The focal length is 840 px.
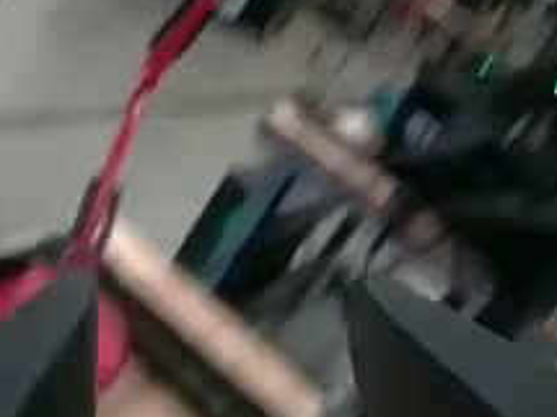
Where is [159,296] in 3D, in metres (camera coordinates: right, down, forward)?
(-0.130, 0.094, 0.897)

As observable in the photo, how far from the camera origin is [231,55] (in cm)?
524.0

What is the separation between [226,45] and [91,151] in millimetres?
2226

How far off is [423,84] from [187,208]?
2756 millimetres

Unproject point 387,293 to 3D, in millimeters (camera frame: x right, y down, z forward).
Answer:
(12, 10, 98)

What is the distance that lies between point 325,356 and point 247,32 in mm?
3412

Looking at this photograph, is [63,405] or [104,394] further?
[104,394]

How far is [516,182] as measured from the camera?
44.3cm

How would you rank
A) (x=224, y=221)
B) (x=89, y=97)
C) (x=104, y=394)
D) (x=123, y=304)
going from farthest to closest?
(x=89, y=97) → (x=224, y=221) → (x=123, y=304) → (x=104, y=394)

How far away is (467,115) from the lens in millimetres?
460

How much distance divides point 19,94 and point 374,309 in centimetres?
347.9

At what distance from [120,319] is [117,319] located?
0.075 feet

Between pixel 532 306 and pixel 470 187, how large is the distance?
2.54 inches

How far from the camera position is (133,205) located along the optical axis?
2.976m

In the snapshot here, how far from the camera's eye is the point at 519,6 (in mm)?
4688

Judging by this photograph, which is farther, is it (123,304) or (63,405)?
(123,304)

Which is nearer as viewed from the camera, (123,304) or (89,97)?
(123,304)

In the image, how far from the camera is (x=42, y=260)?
77.3 cm

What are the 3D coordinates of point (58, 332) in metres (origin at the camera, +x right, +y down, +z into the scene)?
(-0.022, 0.012, 0.082)

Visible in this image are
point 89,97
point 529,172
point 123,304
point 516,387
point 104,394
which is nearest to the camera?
point 516,387

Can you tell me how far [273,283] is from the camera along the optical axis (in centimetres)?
264.8

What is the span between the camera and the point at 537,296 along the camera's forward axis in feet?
1.372

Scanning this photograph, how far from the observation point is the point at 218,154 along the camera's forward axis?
3893mm
